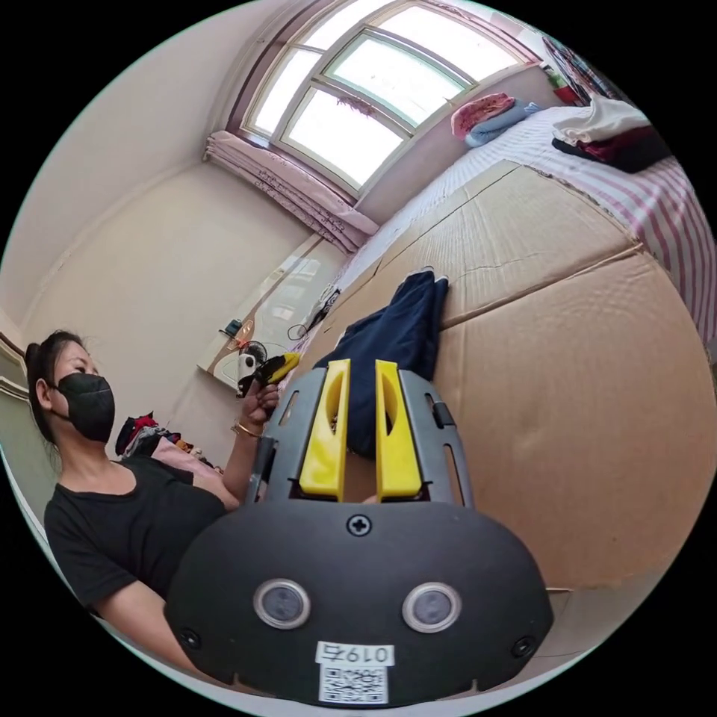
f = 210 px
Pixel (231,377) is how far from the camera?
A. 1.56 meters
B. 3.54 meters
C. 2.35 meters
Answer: A. 1.56 meters
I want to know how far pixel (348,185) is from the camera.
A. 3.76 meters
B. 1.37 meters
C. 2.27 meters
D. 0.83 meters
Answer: C. 2.27 meters
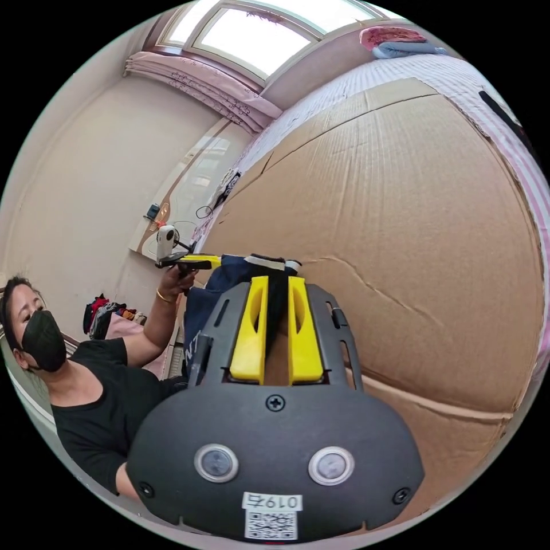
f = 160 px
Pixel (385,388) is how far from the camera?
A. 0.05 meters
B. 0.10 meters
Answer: B. 0.10 meters
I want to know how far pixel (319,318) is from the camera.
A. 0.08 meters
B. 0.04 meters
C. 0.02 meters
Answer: A. 0.08 meters
